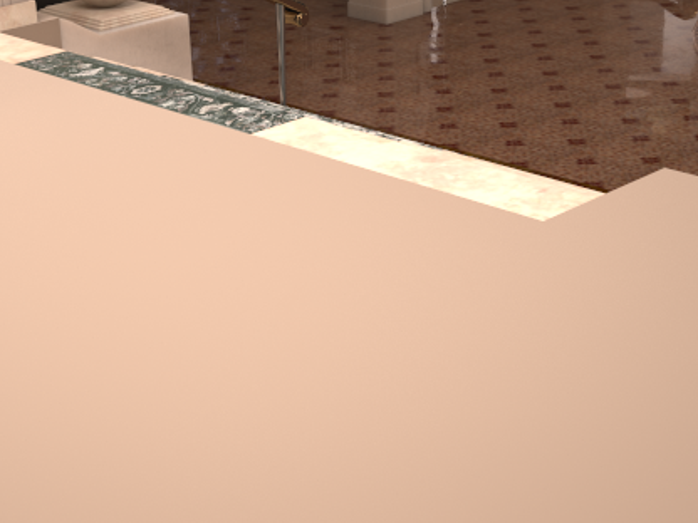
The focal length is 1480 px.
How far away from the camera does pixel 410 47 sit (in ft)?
37.4

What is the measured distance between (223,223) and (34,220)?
71 centimetres

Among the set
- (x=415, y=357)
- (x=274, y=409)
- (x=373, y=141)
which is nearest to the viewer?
(x=274, y=409)

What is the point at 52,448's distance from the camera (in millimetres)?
3870

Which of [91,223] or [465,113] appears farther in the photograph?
[465,113]

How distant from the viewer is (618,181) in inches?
335

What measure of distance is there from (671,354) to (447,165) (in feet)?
5.93

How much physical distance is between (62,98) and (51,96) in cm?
7

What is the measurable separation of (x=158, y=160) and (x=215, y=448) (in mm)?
2410

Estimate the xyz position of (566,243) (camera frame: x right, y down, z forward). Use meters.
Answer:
(0.74, -0.06, 5.11)

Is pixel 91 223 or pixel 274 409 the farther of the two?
pixel 91 223

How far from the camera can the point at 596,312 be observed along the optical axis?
4582mm

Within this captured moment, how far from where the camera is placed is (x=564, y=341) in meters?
4.40

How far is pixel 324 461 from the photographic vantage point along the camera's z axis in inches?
149

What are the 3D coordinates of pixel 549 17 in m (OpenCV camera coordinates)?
(1.63, -1.99, 12.18)

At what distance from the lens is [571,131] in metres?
9.39

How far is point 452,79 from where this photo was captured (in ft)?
34.6

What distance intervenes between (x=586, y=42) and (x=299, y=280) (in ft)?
23.1

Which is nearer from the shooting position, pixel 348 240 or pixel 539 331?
pixel 539 331

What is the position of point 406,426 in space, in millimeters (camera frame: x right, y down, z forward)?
(154, 442, 3941)

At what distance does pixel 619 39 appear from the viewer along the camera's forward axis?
11.5 m

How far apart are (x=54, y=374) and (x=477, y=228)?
1.70 m

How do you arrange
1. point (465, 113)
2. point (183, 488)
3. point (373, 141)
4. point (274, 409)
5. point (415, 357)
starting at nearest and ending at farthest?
1. point (183, 488)
2. point (274, 409)
3. point (415, 357)
4. point (373, 141)
5. point (465, 113)
